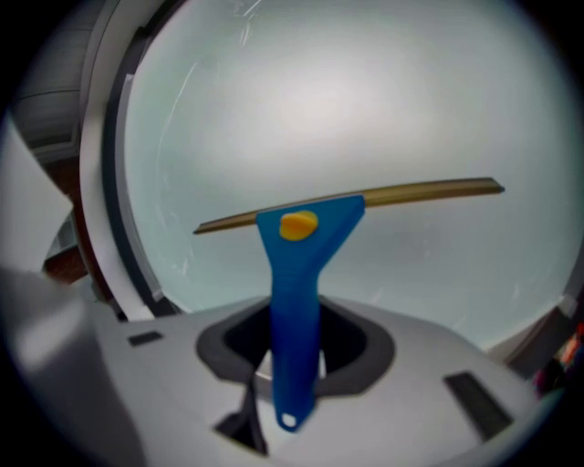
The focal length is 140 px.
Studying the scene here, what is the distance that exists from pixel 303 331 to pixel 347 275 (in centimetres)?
7.8

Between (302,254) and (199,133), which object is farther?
(199,133)

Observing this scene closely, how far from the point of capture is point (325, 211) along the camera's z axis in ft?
0.34

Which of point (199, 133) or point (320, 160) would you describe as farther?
point (199, 133)

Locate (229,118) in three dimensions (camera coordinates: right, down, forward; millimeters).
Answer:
(-75, -129, 122)

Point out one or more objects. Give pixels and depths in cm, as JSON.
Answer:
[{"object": "blue handle", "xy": [294, 293], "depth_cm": 8.1}]

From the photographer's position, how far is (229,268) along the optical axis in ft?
0.65

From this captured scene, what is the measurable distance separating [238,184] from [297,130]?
0.278 feet

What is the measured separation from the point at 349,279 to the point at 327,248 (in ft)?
0.21

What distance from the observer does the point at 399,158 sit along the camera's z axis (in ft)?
0.28

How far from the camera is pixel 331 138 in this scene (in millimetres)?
99

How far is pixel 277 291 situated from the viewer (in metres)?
0.09

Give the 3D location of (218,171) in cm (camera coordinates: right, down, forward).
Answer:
(-9.4, -7.2, 14.9)

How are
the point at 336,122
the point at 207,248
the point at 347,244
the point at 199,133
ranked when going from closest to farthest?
1. the point at 336,122
2. the point at 347,244
3. the point at 199,133
4. the point at 207,248

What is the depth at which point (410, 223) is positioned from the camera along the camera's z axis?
0.10 meters

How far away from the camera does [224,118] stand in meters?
0.12

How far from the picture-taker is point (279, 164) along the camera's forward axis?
0.398 feet

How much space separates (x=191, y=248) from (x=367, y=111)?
32.5 cm
